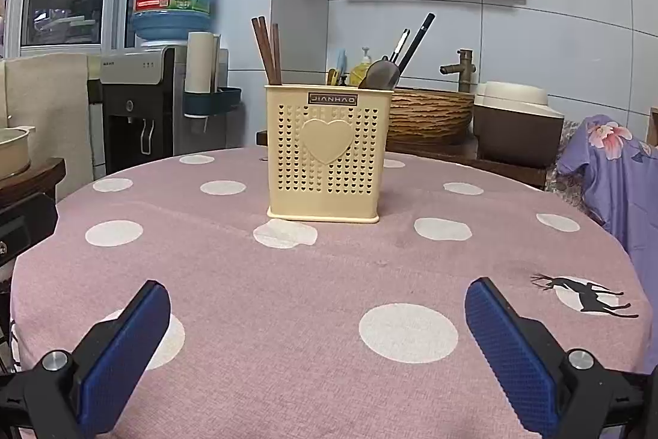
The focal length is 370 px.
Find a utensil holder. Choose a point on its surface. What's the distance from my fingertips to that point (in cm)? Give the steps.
Where the fingertips would meet: pixel (320, 279), depth ≈ 12.9 cm
Utensil holder: pixel (324, 134), depth ≈ 40.2 cm
Forward = object depth - fingertip depth = 40.2 - 12.9 = 27.3 cm
Right of the fingertips ≈ 0.7 cm
Down from the fingertips ≈ -8.3 cm
Total distance = sqrt(forward^2 + right^2 + down^2) = sqrt(27.3^2 + 0.7^2 + (-8.3)^2) = 28.5 cm
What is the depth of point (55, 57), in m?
0.872
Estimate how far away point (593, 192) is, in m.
0.654
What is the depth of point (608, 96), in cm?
97.6
